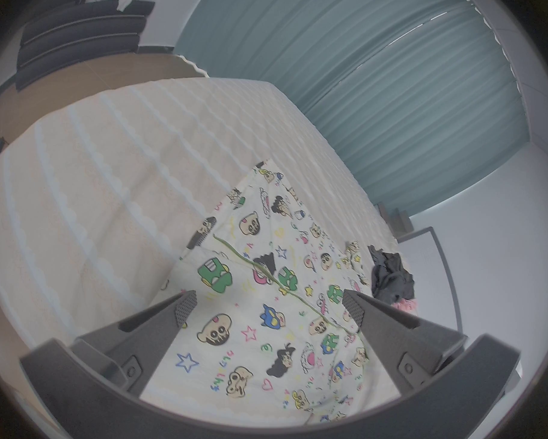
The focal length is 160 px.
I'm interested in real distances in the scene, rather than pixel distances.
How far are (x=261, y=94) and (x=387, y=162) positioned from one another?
4.379ft

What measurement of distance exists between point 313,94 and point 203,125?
125.6 centimetres

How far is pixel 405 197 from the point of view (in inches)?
57.54

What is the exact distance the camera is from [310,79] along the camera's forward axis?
100.3cm

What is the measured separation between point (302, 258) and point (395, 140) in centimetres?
153.2

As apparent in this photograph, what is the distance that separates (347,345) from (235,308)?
0.298m

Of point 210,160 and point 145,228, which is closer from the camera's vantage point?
point 145,228

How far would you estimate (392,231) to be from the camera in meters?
1.429

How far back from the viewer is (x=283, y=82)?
1.078m

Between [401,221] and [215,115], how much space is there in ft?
6.679

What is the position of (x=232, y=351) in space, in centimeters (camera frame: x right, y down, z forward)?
(-5.5, 17.7, 16.7)

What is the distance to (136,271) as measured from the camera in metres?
0.138

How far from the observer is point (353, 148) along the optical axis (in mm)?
1300

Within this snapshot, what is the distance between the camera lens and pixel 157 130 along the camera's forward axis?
222 millimetres

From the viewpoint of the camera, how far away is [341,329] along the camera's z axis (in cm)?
29.5

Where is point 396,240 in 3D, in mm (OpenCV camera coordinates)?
(1385, 242, 1481)

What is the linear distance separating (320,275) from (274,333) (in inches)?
7.52

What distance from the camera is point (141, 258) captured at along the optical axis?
5.78 inches

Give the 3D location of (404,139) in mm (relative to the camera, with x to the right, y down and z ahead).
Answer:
(1196, -711, 1058)

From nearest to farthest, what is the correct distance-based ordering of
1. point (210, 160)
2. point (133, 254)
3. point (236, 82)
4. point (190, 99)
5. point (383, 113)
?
point (133, 254) < point (210, 160) < point (190, 99) < point (236, 82) < point (383, 113)

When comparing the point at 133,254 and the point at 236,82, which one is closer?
the point at 133,254

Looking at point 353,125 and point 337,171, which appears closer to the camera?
point 337,171

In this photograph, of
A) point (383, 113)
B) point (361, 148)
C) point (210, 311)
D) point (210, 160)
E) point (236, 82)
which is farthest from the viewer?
point (361, 148)
